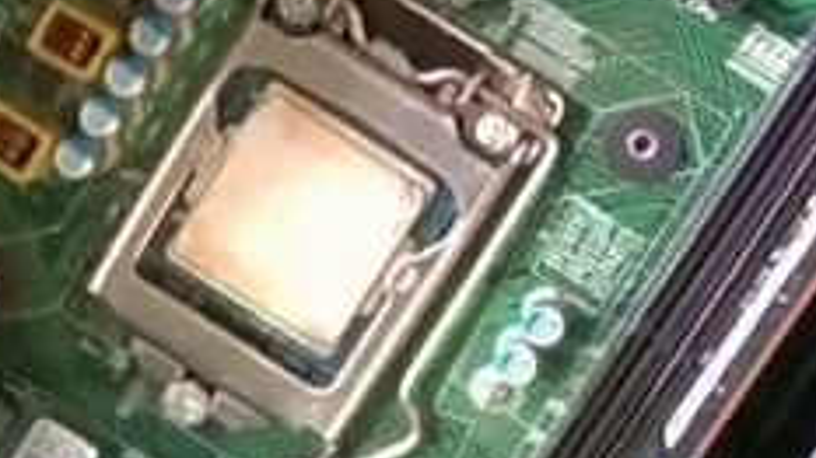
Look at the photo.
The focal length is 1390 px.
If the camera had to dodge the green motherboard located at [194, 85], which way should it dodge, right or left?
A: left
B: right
B
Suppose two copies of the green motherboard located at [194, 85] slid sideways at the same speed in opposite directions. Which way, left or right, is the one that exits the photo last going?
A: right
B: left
A
